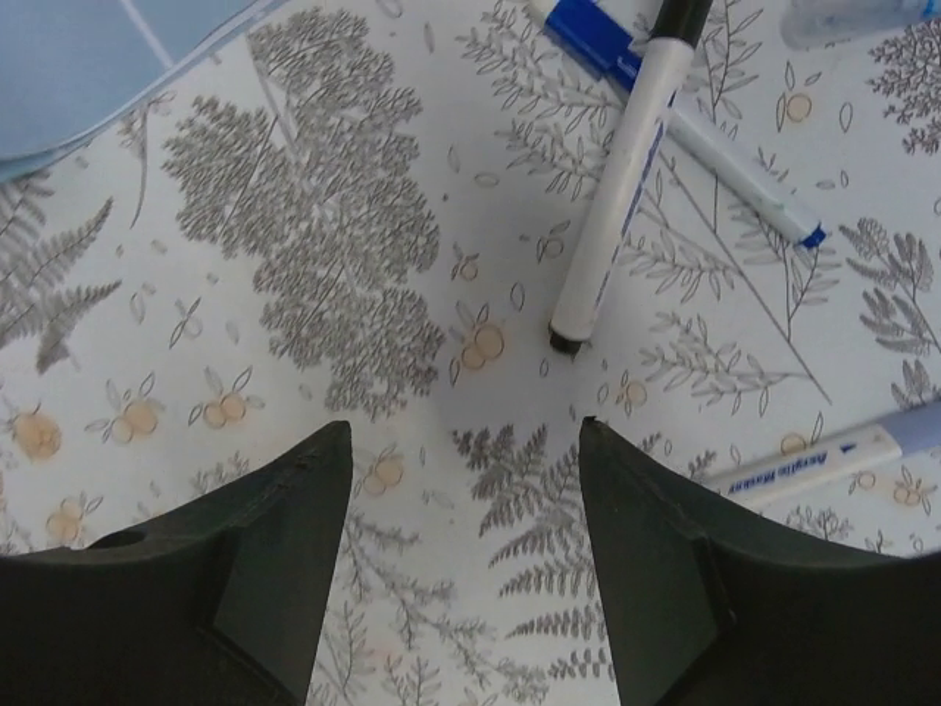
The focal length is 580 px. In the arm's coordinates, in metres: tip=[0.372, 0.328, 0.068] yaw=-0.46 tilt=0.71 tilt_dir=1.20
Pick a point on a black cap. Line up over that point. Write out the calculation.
Black cap: pixel (681, 21)
Going straight down, the gripper lands at: (479, 391)
Error right in the image: about 0.055 m
Error up in the image: about 0.106 m
Image right, in the arm's axes = (cos(yaw), sin(yaw)) = (cos(-0.46), sin(-0.46)) = (0.896, -0.444)
Image up, in the arm's axes = (-sin(yaw), cos(yaw)) = (0.444, 0.896)
Move = error right * image right + error up * image up = 0.055 * (0.896, -0.444) + 0.106 * (0.444, 0.896) = (0.096, 0.071) m
Goal = tip + move = (0.372, 0.328) + (0.096, 0.071) = (0.468, 0.399) m
Length of the move = sqrt(0.096^2 + 0.071^2) = 0.119 m
Lined up before the move (within 0.02 m)? 0.119 >= 0.02, so no
